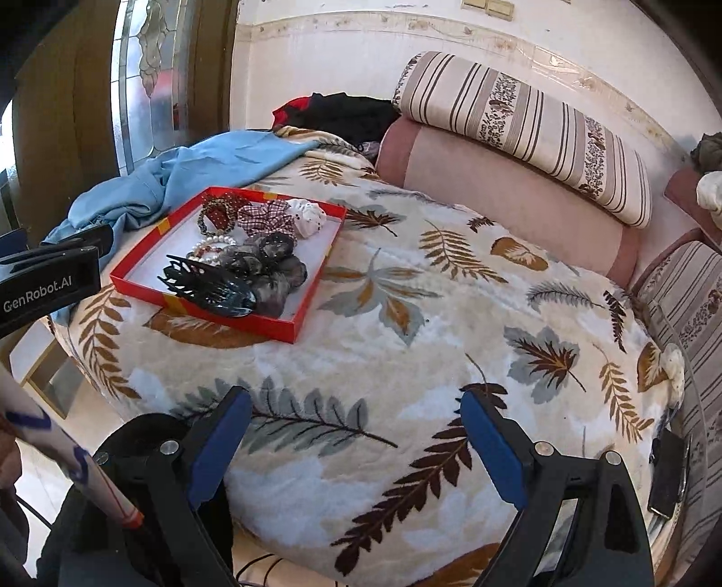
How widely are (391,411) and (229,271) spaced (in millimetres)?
210

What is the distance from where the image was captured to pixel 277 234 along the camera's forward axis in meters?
0.298

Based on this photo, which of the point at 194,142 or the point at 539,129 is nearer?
the point at 539,129

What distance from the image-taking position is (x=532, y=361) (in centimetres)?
29.8

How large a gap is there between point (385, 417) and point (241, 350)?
0.145 meters

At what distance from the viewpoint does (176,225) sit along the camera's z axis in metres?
0.356

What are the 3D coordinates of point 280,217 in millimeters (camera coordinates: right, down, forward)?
(-99, -122, 337)

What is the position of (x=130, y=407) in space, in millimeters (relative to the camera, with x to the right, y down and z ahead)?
(-225, 95, 194)

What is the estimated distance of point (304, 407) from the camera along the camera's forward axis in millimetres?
219

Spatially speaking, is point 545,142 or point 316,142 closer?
point 545,142

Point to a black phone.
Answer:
(668, 474)

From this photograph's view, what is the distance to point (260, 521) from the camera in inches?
6.00

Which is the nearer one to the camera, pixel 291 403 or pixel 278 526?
pixel 278 526

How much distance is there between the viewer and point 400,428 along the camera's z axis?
21.8 cm

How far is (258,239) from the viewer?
0.311 metres

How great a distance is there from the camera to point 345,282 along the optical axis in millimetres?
342

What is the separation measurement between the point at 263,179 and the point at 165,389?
1.609ft

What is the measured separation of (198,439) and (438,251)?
429 mm
